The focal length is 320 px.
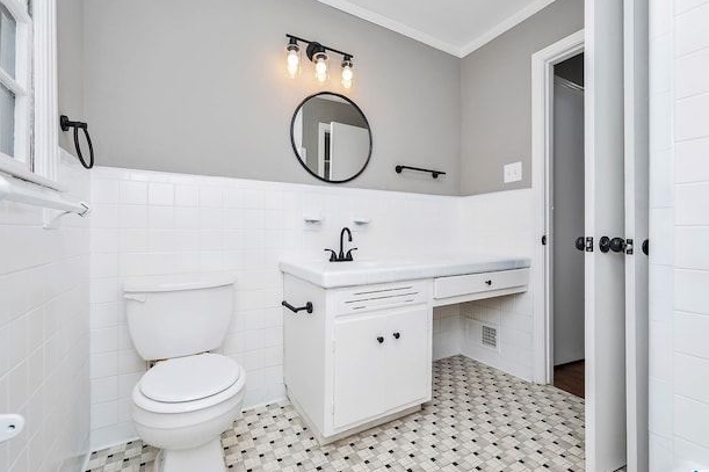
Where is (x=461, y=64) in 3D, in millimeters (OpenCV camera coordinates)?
(893, -1439, 2673)

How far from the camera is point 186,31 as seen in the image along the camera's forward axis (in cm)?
164

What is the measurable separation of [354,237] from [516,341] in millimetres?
1326

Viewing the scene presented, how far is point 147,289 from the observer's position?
1337mm

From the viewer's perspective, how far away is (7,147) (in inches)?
32.7

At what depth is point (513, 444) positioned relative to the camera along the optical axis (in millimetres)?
1490

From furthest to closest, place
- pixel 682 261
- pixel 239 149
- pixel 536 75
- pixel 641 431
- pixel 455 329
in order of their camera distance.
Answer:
pixel 455 329 > pixel 536 75 > pixel 239 149 > pixel 641 431 > pixel 682 261

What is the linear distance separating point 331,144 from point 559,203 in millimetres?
1783

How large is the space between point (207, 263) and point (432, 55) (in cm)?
227

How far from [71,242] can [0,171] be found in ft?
1.99

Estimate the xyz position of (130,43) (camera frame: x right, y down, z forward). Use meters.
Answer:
(-1.09, -0.94, 1.52)

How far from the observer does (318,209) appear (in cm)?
199

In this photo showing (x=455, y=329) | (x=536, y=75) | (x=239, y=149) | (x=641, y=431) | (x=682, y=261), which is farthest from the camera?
(x=455, y=329)

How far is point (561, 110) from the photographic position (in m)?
2.44

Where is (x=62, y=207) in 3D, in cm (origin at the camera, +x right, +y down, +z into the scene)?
(-73, -7, 79)

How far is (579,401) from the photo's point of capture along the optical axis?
1880 mm

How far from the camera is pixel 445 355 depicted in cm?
252

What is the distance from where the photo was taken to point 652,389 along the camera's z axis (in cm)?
105

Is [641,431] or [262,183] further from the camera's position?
[262,183]

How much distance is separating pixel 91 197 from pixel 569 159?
3.06m

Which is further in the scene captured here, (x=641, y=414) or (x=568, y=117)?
(x=568, y=117)

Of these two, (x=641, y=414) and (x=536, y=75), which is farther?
(x=536, y=75)

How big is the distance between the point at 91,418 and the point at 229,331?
2.20 ft
